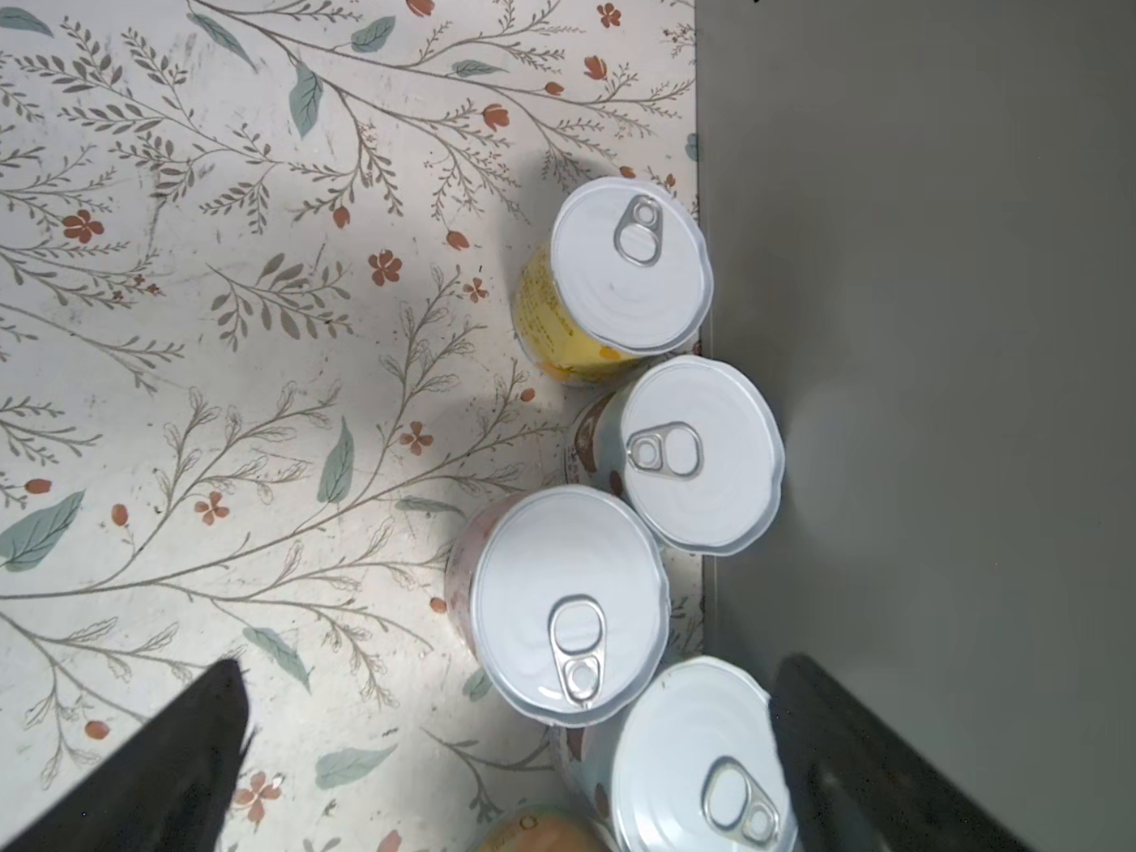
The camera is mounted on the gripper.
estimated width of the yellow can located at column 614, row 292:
73 mm
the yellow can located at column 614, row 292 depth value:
227 mm
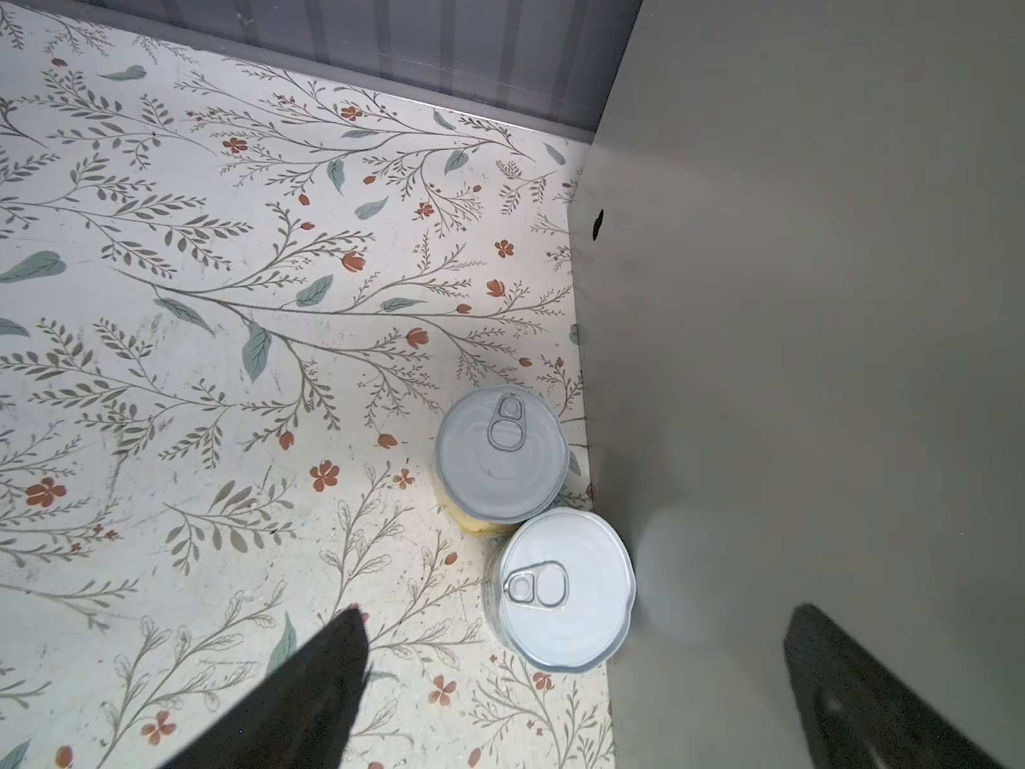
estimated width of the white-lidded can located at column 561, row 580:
76 mm
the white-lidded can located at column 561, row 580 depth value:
226 mm
